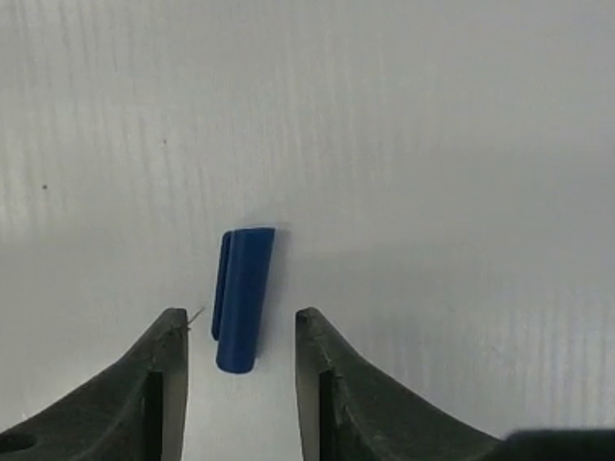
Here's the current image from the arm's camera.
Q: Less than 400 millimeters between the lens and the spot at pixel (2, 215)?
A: yes
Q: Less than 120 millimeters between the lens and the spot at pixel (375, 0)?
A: no
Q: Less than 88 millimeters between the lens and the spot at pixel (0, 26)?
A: no
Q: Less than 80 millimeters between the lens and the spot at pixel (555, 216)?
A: no
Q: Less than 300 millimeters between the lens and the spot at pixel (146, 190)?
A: yes
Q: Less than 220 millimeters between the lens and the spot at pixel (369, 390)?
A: yes
